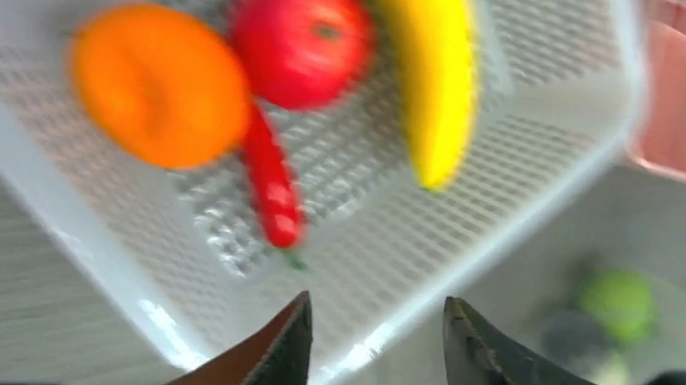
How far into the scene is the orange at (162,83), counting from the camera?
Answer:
Its depth is about 0.224 meters.
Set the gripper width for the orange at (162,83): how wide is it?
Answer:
Just about 0.073 meters.
